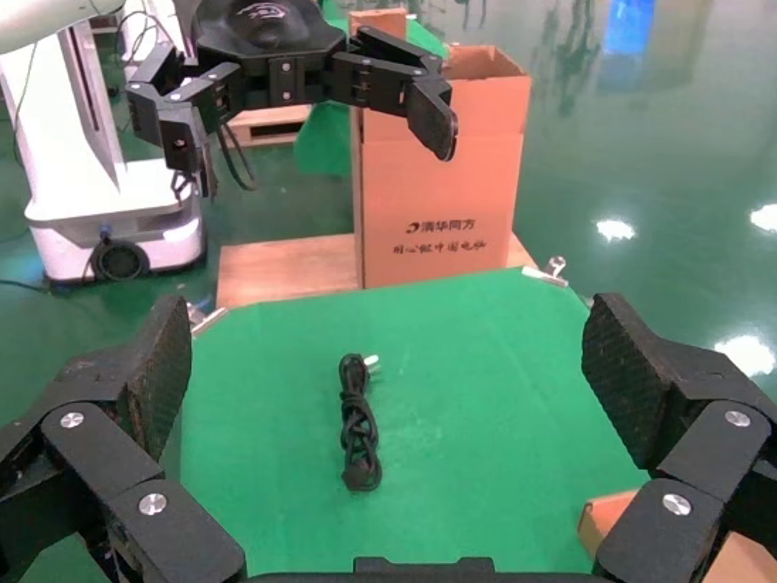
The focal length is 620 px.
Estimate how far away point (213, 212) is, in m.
2.538
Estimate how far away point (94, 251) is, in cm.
214.7
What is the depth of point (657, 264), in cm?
189.0
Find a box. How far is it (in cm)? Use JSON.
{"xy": [433, 204], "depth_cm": 158.7}
